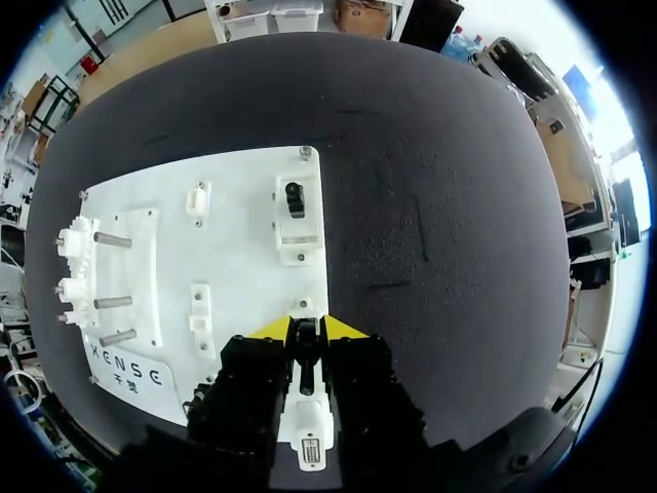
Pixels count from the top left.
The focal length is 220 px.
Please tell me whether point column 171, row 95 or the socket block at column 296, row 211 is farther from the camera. point column 171, row 95
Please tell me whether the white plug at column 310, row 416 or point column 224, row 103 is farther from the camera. point column 224, row 103
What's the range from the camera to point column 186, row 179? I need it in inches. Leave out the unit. 6.1
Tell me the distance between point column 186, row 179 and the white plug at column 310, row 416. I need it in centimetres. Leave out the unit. 20.1
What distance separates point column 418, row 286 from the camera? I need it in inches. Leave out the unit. 6.3
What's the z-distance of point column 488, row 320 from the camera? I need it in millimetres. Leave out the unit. 157
